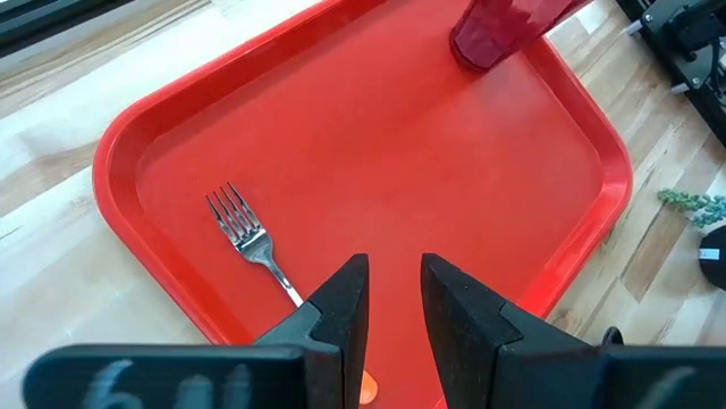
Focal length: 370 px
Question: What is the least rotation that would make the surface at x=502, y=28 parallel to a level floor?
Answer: Approx. 88°

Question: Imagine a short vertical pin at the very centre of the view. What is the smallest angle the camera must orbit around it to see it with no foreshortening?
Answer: Approx. 68°

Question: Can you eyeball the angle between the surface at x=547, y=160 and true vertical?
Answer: Approx. 90°

